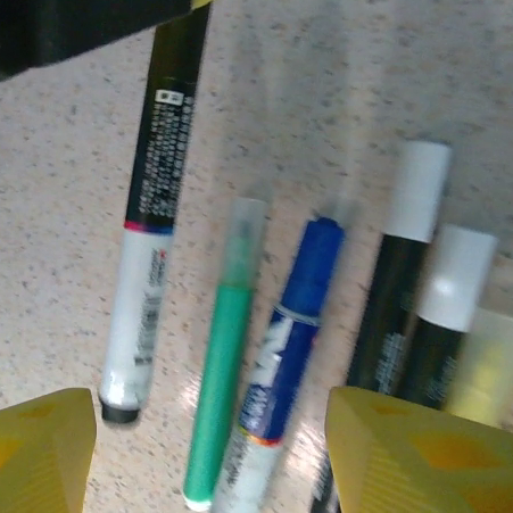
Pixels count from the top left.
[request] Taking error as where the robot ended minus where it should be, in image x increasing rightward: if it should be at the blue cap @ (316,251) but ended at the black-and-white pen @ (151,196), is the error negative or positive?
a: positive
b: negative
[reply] b
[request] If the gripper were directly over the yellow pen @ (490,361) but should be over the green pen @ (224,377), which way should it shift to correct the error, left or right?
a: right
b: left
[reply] b
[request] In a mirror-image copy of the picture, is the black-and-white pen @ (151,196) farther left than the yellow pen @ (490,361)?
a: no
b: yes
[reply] a
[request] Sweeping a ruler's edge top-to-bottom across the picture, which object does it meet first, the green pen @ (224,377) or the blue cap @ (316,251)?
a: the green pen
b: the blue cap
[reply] b
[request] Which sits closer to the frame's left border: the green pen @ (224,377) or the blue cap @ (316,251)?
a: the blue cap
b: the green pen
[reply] b
